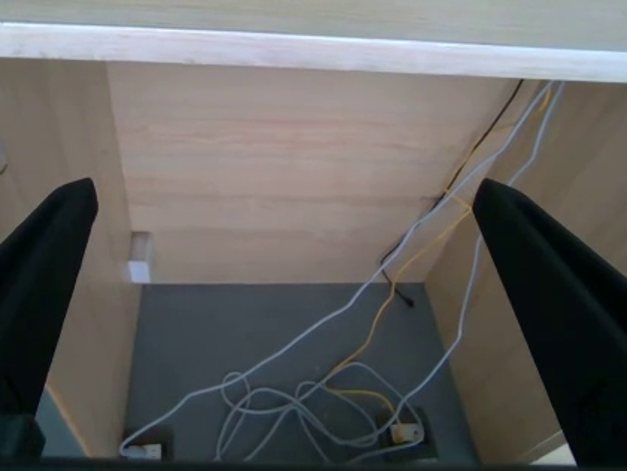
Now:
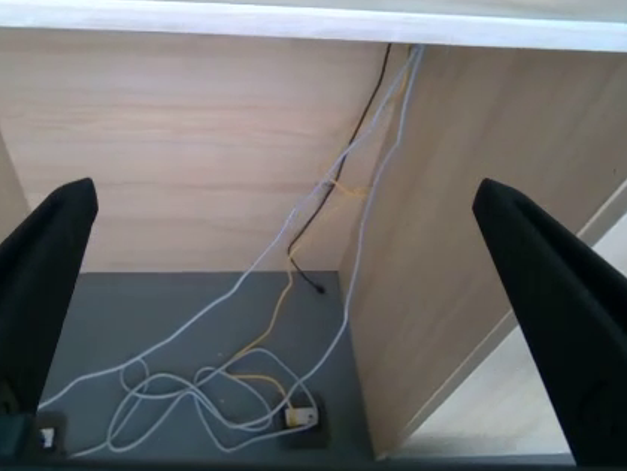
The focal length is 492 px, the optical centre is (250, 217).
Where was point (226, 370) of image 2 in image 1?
[326, 384]
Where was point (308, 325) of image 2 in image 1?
[401, 338]
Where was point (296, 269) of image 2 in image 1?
[388, 282]
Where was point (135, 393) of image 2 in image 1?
[238, 409]
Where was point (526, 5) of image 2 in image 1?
out of view
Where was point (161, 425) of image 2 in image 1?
[269, 442]
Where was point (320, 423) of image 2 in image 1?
[426, 440]
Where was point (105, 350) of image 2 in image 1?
[202, 365]
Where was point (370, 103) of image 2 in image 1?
[497, 120]
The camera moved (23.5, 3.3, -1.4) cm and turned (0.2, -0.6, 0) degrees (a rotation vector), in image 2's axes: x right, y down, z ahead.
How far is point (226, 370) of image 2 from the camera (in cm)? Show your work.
Same point in image 1: (326, 384)
Lens distortion: small
Corrected for the turn = (326, 384) rotated by (-0.2, 0.6, 0) degrees = (331, 386)
Shift in x = 331 - 226 = 105 px
Pixels from centre = 331 - 250 = 81 px
Depth = (focal length * move right - pixels from centre * move ahead) / shift = (492 * 23.5 - 81 * (-1.4)) / 105 = (11562 - (-113.4)) / 105 = 11675.4 / 105 = 111.2 cm
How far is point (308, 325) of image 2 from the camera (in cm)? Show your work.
Same point in image 1: (401, 338)
Lens distortion: small
Corrected for the turn = (401, 338) rotated by (-0.2, 0.6, 0) degrees = (407, 340)
Shift in x = 407 - 308 = 99 px
Pixels from centre = 407 - 250 = 157 px
Depth = (focal length * move right - pixels from centre * move ahead) / shift = (492 * 23.5 - 157 * (-1.4)) / 99 = (11562 - (-219.8)) / 99 = 11781.8 / 99 = 119.0 cm
